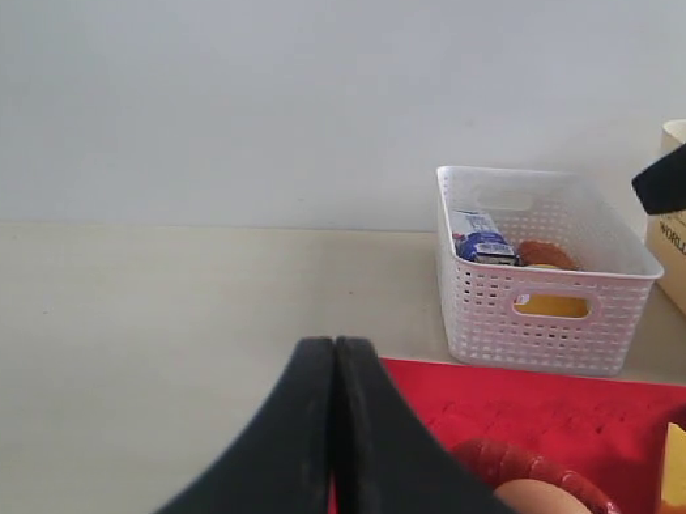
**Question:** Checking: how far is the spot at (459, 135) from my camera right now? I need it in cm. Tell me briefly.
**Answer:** Depth: 64.9 centimetres.

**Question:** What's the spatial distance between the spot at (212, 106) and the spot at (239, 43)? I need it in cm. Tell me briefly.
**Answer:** I get 7.0 centimetres.

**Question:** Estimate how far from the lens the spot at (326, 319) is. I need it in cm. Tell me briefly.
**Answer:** Around 54.4 centimetres.

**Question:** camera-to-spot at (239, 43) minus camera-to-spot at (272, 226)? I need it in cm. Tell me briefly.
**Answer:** Estimated -10.0 centimetres.

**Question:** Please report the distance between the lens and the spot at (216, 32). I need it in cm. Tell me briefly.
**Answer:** About 60.1 centimetres from the camera.

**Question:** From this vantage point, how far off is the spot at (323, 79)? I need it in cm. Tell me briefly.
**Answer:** The depth is 62.1 centimetres.

